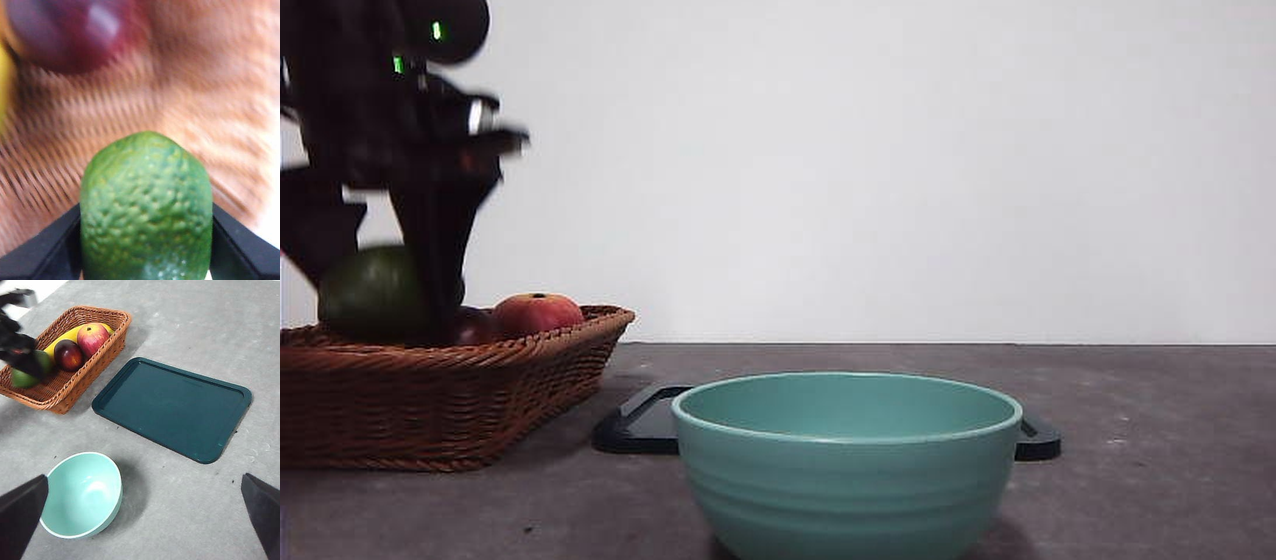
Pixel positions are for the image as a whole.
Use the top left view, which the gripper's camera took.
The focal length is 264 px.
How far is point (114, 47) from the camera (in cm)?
12.4
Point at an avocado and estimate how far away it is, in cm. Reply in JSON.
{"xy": [146, 206], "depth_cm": 7.8}
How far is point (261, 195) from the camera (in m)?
0.149
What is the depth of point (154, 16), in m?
0.164
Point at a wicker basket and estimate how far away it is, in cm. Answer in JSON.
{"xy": [129, 117], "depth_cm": 18.1}
